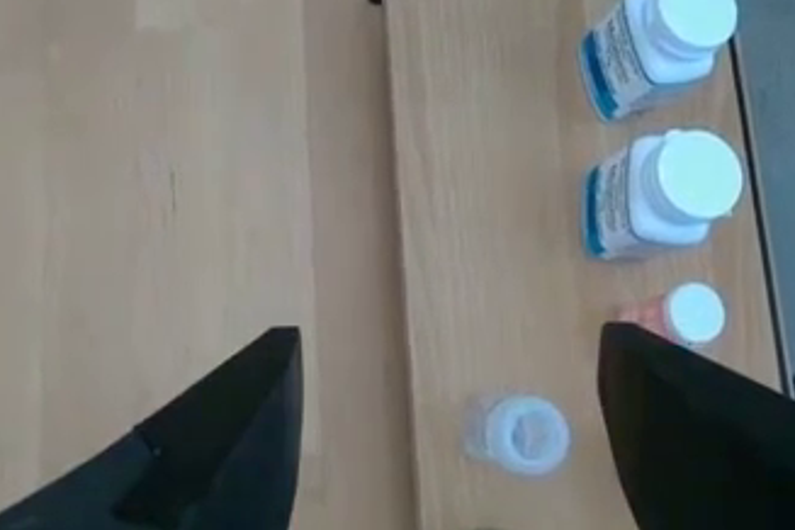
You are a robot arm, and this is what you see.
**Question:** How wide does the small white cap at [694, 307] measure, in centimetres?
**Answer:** Approximately 3 centimetres.

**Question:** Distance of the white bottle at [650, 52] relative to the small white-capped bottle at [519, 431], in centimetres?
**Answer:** Approximately 18 centimetres.

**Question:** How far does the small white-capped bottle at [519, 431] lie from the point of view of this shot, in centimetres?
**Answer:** Approximately 33 centimetres.

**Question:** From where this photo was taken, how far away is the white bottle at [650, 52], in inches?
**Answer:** Approximately 14 inches.

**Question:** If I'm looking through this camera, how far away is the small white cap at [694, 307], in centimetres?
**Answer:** Approximately 35 centimetres.

